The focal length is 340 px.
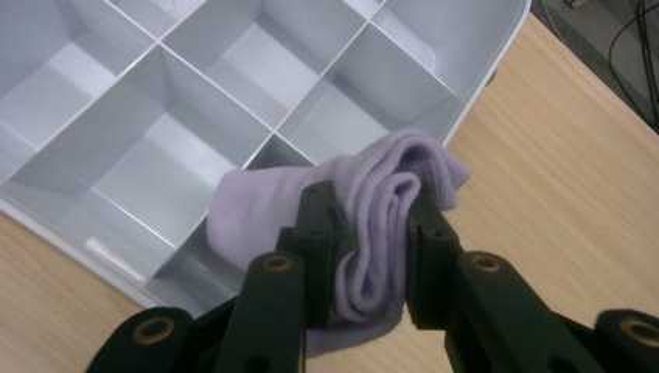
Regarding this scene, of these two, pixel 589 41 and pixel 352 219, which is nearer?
pixel 352 219

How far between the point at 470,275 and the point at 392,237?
0.075 ft

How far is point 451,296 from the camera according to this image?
7.1cm

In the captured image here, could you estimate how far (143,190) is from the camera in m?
0.18

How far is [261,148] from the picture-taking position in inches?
5.79

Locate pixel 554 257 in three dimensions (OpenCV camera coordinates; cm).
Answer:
(16.5, 5.2, 24.6)

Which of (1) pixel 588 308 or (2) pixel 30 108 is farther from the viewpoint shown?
(1) pixel 588 308

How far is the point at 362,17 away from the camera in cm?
17.1

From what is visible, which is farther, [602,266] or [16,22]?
[602,266]

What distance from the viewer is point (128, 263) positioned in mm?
154

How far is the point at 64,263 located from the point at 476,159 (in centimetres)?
25.6

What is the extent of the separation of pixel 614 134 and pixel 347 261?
0.32m

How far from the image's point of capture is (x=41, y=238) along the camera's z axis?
0.17 metres

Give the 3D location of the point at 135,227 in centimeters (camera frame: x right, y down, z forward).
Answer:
(-9.9, 2.1, 17.3)

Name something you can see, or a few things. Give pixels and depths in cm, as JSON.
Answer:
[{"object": "white divided box", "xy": [140, 146], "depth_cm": 18.3}, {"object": "folded lilac sock", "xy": [373, 193], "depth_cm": 8.4}]

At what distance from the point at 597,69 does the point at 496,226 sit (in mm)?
1373

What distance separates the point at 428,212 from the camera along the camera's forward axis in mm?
84

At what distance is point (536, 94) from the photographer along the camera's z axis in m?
0.27
